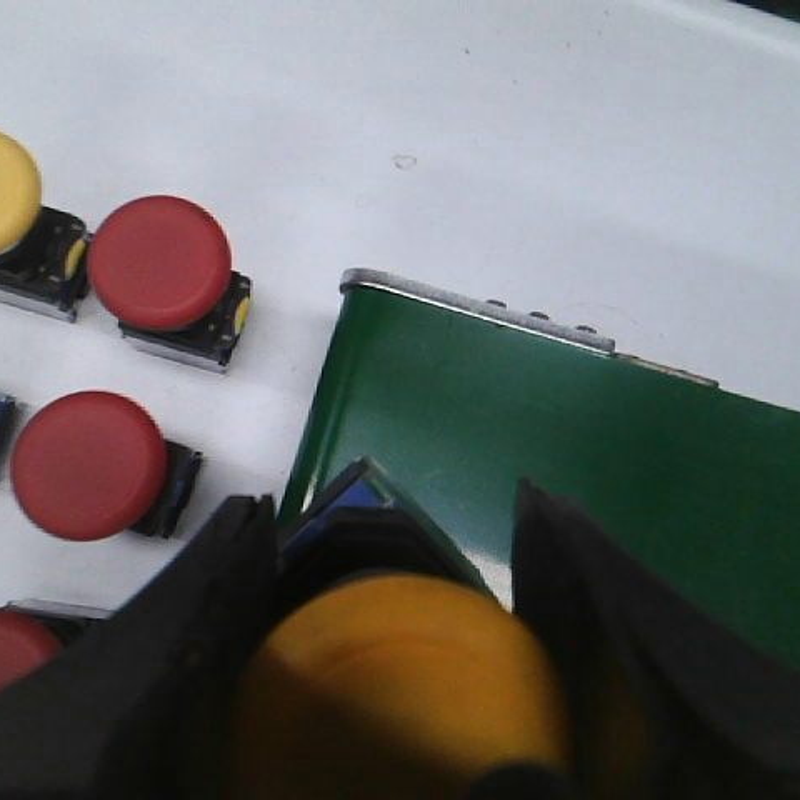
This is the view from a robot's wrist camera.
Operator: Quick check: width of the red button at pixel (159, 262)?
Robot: That'd be about 3.8 centimetres.
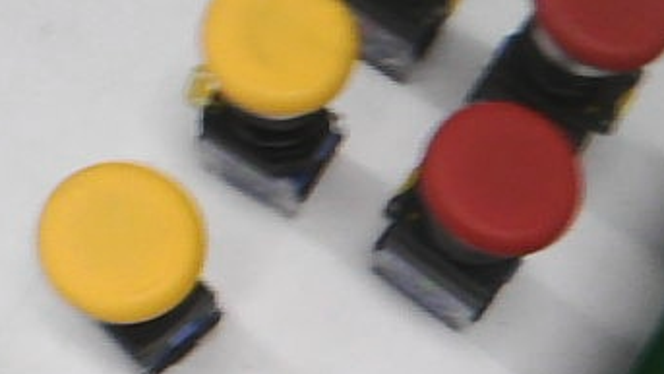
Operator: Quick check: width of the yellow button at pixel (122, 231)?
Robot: That'd be about 3.7 centimetres.
